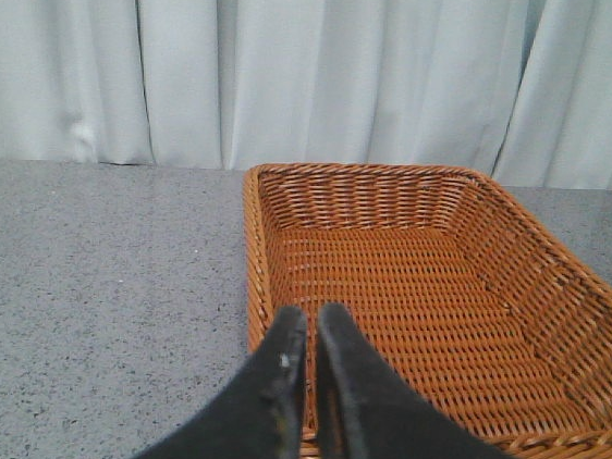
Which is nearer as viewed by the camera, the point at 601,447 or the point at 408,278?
the point at 601,447

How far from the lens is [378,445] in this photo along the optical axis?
63mm

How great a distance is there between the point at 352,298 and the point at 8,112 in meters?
0.452

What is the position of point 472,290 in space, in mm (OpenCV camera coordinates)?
(137, 51, 445)

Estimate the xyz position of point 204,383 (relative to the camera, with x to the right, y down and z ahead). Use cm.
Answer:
(-6.5, 9.8, 34.7)

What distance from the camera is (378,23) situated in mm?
593

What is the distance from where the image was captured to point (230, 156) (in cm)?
65.8

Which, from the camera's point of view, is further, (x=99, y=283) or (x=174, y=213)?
(x=174, y=213)

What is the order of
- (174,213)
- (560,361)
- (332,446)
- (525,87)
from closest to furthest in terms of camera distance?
(332,446)
(560,361)
(174,213)
(525,87)

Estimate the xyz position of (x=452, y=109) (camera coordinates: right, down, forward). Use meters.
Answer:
(0.170, -0.140, 0.622)

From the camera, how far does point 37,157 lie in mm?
635

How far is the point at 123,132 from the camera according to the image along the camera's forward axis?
617 millimetres

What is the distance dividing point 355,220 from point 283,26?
8.96 inches

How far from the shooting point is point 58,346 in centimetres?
36.6

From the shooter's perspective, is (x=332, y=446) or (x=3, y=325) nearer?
(x=332, y=446)

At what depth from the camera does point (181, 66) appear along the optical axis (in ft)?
1.907

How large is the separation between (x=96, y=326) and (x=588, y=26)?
0.613 meters

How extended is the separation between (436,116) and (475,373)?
0.355m

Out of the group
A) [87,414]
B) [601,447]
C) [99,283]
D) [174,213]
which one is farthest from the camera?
[174,213]

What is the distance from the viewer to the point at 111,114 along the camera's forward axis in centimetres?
60.4

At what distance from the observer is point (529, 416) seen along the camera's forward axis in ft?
1.076

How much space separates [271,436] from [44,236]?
1.583 feet

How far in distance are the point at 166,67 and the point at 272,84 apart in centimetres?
11.7
